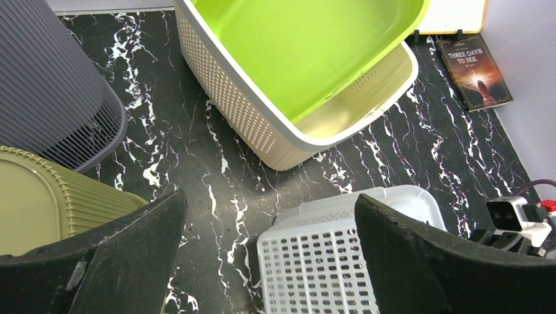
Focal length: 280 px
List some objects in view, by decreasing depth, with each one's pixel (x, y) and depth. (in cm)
1. book: [471, 66]; 74.9 cm
2. green plastic tray: [300, 54]; 50.8 cm
3. white plastic basket: [282, 144]; 40.9 cm
4. gray plastic basket: [56, 106]; 32.5 cm
5. olive green basket: [44, 202]; 18.4 cm

